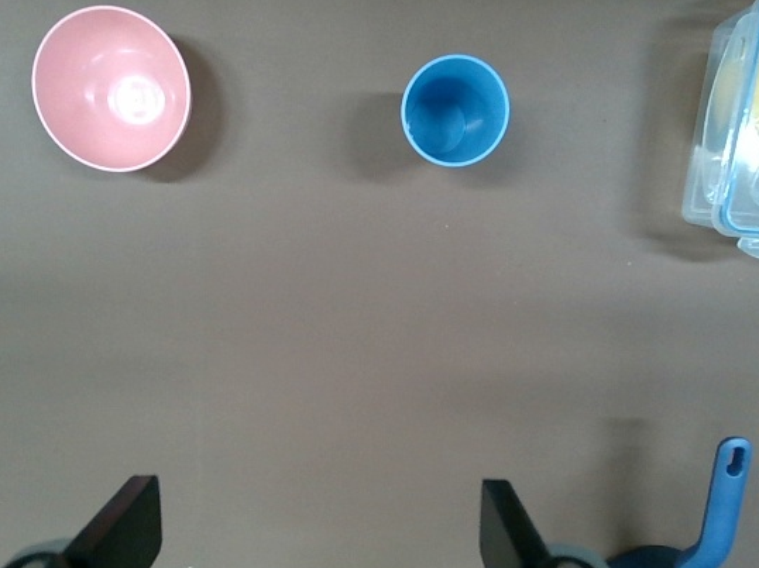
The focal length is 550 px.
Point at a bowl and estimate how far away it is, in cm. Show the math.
Location: (112, 93)
Opposite edges: (112, 6), (112, 171)
Size in the image = 171 - 6 = 165 px
Real size ≈ 13.6 cm
Depth = focal length * real size / size in the image = 550 * 13.6 / 165 = 45.3 cm
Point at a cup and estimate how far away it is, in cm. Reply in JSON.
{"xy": [457, 96], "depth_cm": 48.9}
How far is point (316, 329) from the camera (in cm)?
55.8
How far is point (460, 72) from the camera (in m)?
0.439
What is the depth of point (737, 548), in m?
0.606
